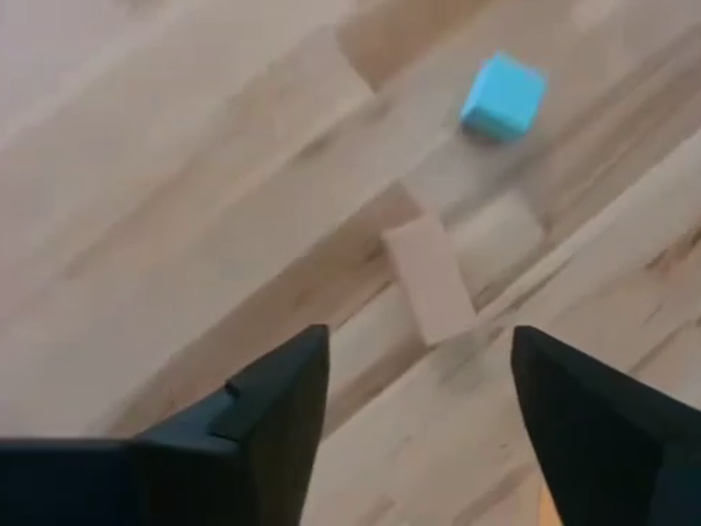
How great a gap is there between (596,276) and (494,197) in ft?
0.26

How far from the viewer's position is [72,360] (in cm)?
25.8

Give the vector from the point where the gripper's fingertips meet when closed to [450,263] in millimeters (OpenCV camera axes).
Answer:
(33, -20, 129)

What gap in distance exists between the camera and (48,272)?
25.5 centimetres

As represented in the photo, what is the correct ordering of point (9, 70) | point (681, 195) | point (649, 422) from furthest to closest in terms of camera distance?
point (681, 195) > point (9, 70) > point (649, 422)

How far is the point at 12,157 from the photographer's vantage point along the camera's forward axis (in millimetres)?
250

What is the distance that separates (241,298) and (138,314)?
54mm

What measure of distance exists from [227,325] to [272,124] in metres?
0.11

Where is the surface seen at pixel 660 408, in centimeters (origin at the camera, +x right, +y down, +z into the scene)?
(4.6, 2.1, 6.6)

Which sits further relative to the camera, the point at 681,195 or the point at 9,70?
the point at 681,195

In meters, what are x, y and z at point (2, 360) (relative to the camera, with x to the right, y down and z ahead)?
(-0.179, 0.050, 0.256)

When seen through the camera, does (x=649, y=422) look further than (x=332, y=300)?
No

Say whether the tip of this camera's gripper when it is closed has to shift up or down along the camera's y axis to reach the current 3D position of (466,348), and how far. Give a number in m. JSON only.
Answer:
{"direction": "down", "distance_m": 0.029}

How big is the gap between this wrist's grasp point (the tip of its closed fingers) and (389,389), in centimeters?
16.7

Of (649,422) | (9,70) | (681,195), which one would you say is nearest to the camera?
(649,422)

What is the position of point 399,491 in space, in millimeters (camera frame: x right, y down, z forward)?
(29, 133, 271)

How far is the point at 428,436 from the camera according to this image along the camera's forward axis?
27.0 centimetres

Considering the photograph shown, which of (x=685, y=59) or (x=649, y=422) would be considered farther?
(x=685, y=59)

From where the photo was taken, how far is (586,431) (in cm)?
7.5

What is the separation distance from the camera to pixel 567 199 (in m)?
0.27

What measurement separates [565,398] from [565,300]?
20.9 centimetres

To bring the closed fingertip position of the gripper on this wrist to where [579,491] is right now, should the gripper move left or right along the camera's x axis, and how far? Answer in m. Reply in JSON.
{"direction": "right", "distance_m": 0.021}

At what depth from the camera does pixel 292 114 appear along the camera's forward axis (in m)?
0.26

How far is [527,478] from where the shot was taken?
275mm

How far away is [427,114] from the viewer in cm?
26.0

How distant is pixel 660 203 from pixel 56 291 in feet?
1.12
